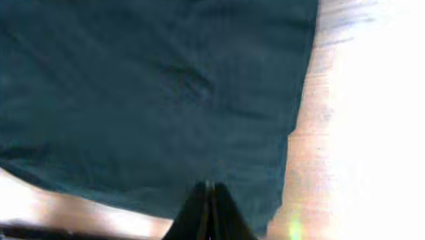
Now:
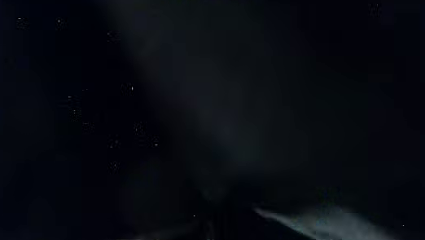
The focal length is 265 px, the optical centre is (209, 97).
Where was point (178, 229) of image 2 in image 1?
on the gripper
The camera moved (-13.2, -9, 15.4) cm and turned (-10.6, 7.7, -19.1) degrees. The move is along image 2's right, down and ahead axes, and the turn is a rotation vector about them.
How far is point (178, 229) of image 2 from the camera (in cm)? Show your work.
In image 1: it moves with the camera, so can't triangulate
Depth ≈ 6.1 cm
